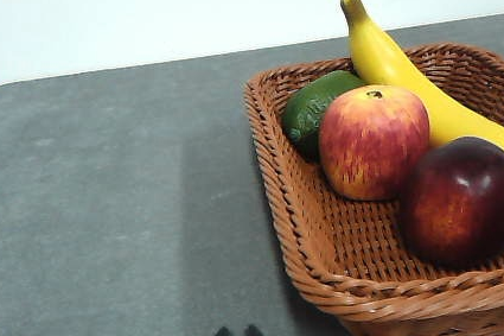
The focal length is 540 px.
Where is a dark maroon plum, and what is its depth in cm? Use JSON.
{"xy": [461, 201], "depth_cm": 26.5}
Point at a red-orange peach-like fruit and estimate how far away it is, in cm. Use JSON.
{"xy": [372, 141], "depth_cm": 32.1}
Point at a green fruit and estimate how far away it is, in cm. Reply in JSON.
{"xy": [316, 108], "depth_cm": 38.6}
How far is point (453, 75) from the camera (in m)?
0.441
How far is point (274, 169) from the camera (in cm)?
30.4
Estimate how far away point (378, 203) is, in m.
0.354
